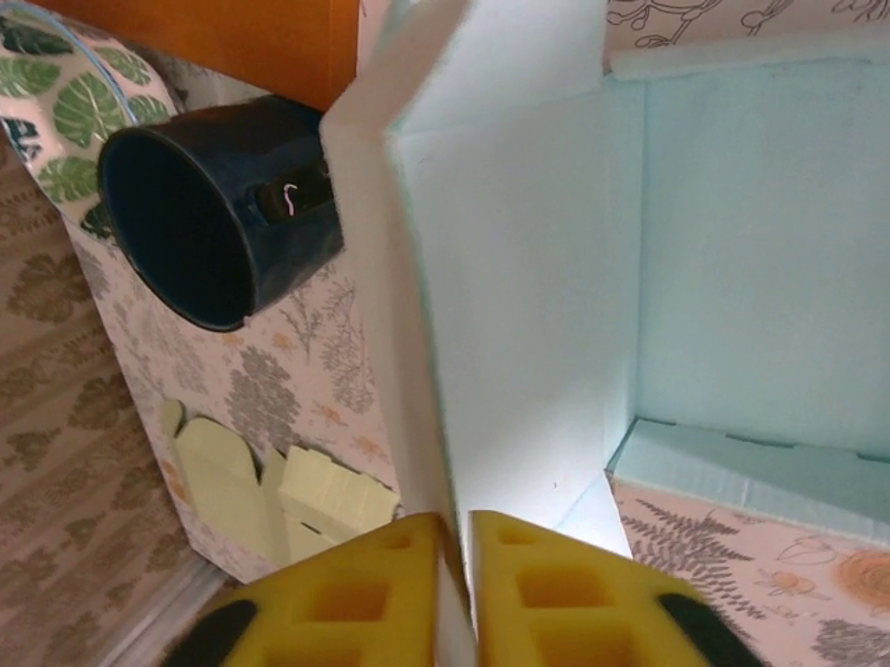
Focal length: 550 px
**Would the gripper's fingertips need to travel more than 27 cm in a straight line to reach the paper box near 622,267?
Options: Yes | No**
No

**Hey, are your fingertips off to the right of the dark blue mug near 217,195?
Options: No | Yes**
Yes

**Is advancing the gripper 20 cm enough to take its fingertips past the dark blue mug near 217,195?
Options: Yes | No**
Yes

